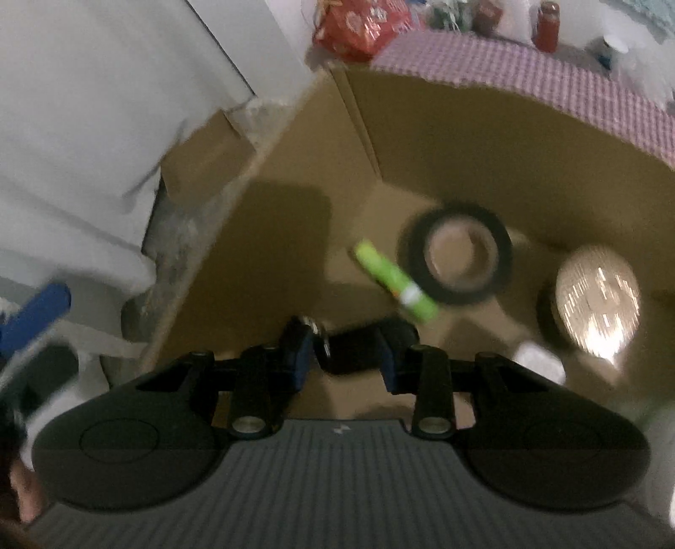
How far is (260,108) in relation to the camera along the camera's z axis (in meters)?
1.036

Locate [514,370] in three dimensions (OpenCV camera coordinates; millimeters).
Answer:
(47, 27, 76)

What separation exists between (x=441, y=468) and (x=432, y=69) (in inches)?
15.47

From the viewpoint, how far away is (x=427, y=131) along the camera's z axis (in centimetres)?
19.7

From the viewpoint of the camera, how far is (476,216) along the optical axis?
22.4cm

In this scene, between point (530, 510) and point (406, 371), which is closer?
point (530, 510)

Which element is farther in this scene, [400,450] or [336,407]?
[336,407]

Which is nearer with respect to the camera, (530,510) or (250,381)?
(530,510)

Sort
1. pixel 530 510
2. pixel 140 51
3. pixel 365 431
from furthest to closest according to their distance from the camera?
pixel 140 51 → pixel 365 431 → pixel 530 510

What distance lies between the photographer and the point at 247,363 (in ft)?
0.284

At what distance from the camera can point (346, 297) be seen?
261 millimetres

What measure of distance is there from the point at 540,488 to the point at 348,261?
24.0 centimetres

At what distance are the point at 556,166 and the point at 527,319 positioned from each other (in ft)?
0.371

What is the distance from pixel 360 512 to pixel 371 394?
0.647 ft

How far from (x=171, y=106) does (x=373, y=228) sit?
95.9cm

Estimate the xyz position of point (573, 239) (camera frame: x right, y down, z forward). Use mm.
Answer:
(173, -23, 193)

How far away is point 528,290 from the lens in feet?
0.700

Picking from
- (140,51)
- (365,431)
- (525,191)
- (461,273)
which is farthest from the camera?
(140,51)

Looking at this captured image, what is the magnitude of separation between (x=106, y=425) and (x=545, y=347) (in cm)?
25.0

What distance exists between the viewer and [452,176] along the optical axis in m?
0.221

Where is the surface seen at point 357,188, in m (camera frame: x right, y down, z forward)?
(0.012, -0.069, 0.261)

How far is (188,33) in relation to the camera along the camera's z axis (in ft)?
2.345

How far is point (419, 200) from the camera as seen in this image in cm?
26.5
